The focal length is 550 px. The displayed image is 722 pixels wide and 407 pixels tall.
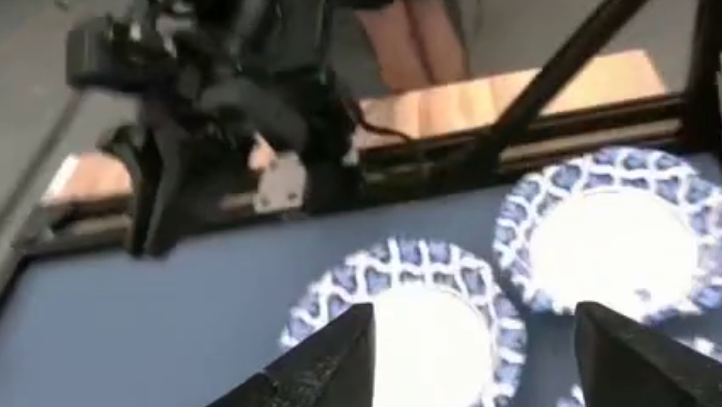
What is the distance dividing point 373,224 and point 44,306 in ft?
1.158

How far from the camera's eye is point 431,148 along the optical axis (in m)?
0.557

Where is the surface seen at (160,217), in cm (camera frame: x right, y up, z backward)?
(-12.7, -1.0, -36.7)

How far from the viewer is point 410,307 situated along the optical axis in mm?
449

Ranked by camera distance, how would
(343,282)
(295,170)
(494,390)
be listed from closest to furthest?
(494,390), (343,282), (295,170)

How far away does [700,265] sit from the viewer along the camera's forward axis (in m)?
0.392

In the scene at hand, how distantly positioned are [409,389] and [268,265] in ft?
0.695

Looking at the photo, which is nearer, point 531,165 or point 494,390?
point 494,390

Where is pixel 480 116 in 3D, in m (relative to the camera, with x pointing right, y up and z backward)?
(0.130, 0.094, -0.586)

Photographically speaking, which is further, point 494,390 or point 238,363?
point 238,363

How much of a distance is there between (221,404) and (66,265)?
65.3cm

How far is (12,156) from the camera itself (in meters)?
2.402

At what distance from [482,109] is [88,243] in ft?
1.487

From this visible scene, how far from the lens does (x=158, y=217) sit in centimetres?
36.7

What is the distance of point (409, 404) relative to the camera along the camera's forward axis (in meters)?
0.394

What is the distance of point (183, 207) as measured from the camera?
0.375 meters

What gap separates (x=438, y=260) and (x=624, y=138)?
0.241 metres

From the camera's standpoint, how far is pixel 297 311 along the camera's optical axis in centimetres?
44.5

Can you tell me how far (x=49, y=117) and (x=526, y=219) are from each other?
262.5cm

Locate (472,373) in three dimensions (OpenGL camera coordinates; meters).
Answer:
(0.083, -0.127, -0.396)

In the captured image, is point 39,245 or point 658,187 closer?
point 658,187

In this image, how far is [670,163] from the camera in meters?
0.442

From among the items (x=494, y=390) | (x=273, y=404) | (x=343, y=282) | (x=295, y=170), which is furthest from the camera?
(x=295, y=170)
